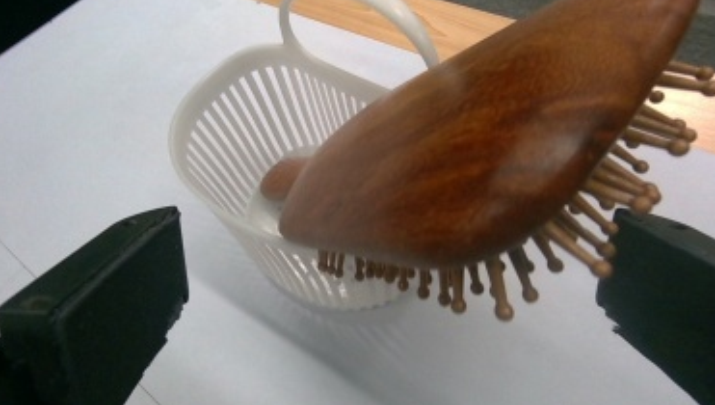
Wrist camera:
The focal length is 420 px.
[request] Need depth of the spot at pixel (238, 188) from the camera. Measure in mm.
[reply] roughly 252 mm
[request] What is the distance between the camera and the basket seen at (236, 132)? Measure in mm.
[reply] roughly 238 mm
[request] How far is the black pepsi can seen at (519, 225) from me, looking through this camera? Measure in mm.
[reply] no black pepsi can in this image
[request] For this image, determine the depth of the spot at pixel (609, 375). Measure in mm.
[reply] roughly 205 mm
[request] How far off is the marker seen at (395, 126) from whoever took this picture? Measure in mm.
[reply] not in this picture
